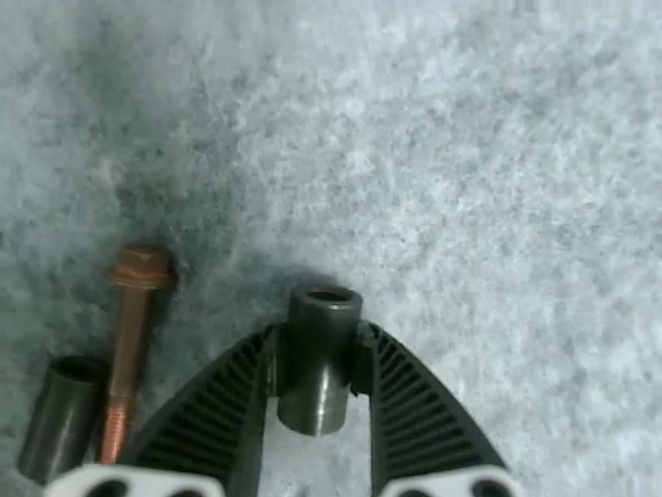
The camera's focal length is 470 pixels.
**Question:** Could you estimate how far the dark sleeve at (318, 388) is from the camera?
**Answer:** 0.116 meters

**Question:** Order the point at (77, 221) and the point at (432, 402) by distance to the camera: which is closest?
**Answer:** The point at (432, 402)

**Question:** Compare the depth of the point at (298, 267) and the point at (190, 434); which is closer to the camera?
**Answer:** The point at (190, 434)

